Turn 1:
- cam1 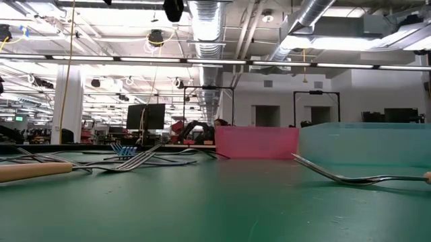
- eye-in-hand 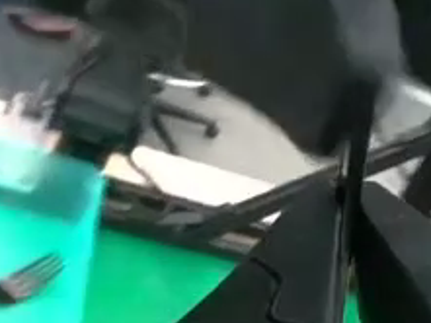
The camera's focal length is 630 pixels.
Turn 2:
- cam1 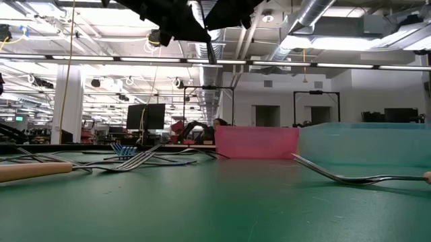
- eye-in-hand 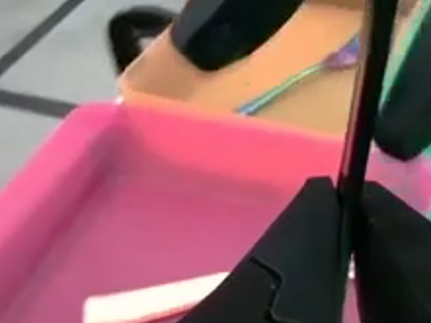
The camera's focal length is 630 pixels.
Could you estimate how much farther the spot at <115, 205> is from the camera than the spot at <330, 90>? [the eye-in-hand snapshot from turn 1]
61.5cm

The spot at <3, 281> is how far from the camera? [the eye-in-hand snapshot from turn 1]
54.2cm

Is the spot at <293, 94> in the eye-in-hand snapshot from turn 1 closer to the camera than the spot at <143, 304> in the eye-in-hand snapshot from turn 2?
yes

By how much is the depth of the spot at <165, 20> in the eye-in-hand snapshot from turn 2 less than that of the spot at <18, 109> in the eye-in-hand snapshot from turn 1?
17.8cm

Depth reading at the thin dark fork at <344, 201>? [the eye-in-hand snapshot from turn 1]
9.6cm

